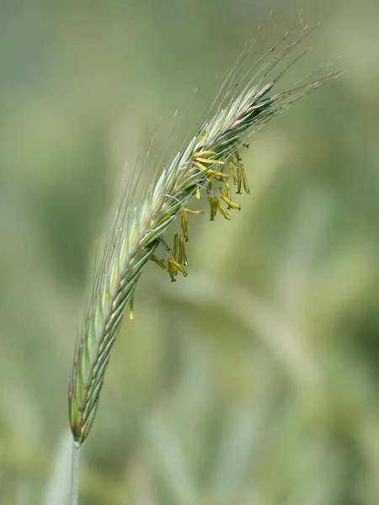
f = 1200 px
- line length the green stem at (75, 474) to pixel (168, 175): 8 centimetres
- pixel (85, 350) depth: 32 centimetres
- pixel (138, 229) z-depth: 33 centimetres
